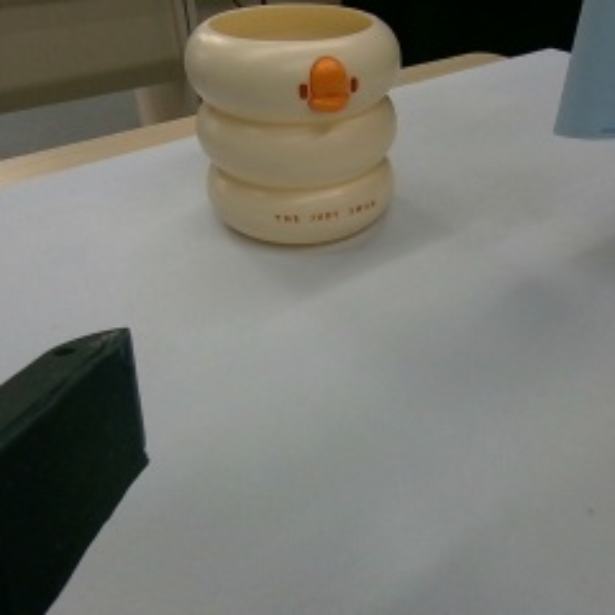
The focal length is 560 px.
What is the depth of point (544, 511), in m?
0.179
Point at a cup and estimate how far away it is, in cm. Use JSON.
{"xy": [290, 65], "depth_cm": 23.2}
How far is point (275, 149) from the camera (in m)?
0.254
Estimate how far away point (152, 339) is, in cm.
23.8
